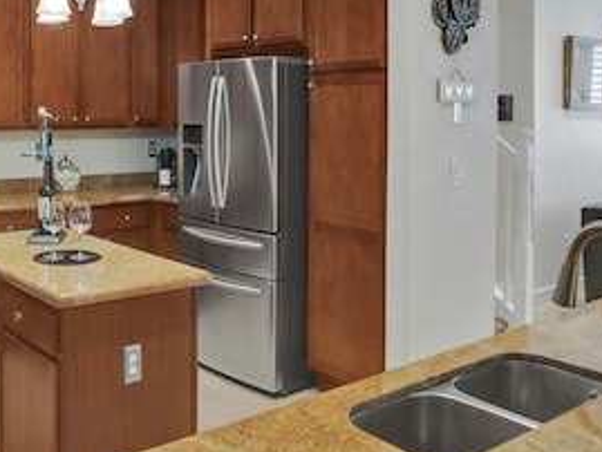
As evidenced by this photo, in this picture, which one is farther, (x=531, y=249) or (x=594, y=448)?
(x=531, y=249)

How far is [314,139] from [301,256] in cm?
63

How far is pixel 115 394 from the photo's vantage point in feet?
8.27

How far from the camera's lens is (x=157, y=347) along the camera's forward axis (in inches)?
104

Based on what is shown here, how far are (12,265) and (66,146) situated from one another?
2.73 metres

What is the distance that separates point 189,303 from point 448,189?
1526 millimetres

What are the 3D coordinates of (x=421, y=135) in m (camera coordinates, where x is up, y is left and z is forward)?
(0.43, -0.53, 3.48)

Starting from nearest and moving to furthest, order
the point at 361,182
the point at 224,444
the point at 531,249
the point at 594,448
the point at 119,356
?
the point at 594,448 < the point at 224,444 < the point at 119,356 < the point at 361,182 < the point at 531,249

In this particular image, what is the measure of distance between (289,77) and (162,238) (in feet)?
5.22

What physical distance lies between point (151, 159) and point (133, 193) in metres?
0.64

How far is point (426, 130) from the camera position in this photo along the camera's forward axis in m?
3.50

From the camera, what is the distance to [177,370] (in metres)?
2.72

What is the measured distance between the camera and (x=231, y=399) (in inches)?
155

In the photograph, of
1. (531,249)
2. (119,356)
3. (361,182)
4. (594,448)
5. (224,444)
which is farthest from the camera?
(531,249)

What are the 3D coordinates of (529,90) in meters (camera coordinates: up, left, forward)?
(1.07, -1.70, 5.97)

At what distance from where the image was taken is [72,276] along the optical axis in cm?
245

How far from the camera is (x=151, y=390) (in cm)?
264

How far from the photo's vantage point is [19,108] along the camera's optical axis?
176 inches

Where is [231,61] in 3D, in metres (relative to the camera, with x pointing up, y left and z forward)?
(0.91, 0.38, 3.95)

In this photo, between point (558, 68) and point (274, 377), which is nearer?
point (274, 377)

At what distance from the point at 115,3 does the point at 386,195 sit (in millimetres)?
1611

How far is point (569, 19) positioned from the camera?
6.28m
